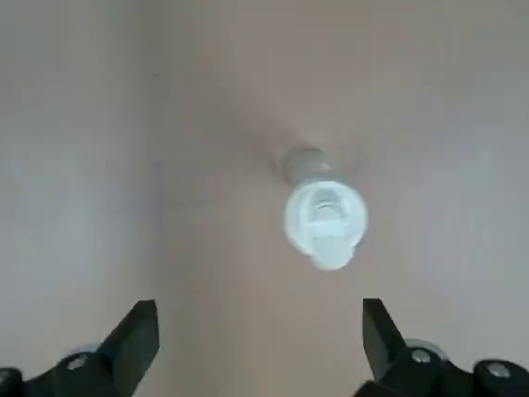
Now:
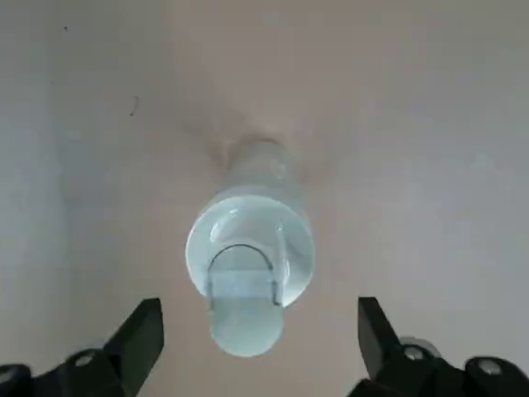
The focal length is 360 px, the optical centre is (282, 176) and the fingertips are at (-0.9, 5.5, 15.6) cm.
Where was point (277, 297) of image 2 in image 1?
[350, 238]
